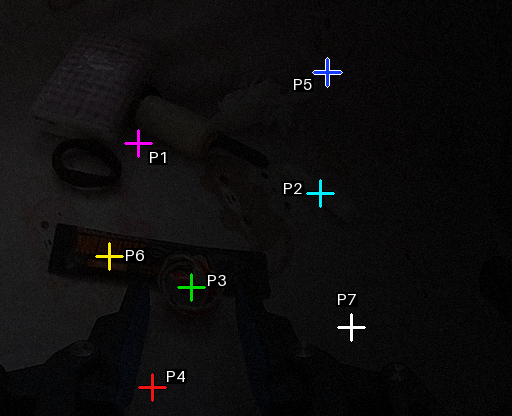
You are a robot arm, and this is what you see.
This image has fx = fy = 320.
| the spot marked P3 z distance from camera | 123 millimetres |
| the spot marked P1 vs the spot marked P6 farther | The spot marked P1 |
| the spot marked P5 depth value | 215 millimetres |
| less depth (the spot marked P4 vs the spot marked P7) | The spot marked P4 |
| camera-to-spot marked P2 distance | 200 millimetres |
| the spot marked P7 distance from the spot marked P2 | 85 millimetres |
